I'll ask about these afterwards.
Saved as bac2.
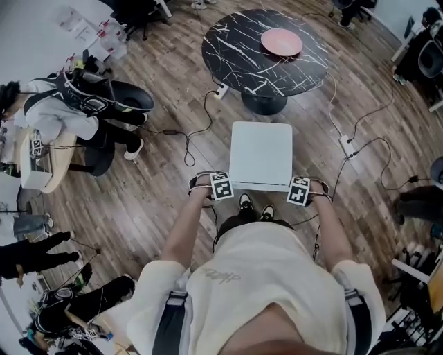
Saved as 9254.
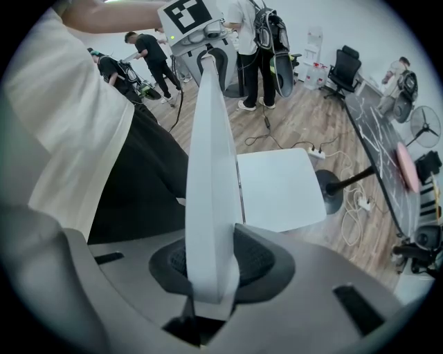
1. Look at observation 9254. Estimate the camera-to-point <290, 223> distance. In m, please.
0.356
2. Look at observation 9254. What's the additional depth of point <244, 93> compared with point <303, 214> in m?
1.023
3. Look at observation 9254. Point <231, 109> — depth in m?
1.327
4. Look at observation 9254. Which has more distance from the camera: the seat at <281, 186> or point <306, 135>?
point <306, 135>
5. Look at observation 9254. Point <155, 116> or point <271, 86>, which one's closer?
point <271, 86>
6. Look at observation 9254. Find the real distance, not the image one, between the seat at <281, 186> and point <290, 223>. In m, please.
0.160
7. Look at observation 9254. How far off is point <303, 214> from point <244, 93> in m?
1.771
